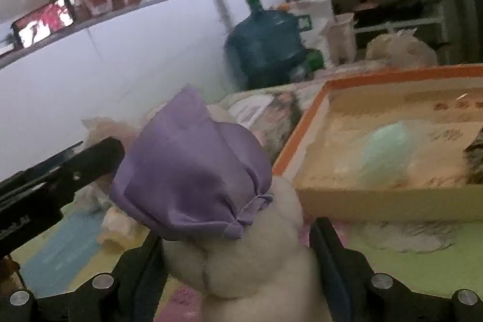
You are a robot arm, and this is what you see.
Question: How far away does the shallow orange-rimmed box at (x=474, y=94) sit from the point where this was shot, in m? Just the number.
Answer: 0.285

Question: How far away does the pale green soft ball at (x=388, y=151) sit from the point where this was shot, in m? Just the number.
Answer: 0.205

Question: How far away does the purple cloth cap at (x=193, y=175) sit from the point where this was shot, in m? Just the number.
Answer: 0.083

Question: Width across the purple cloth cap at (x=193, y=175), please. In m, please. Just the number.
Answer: 0.042

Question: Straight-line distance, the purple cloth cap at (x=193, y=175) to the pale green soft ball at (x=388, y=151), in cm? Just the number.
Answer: 17.1

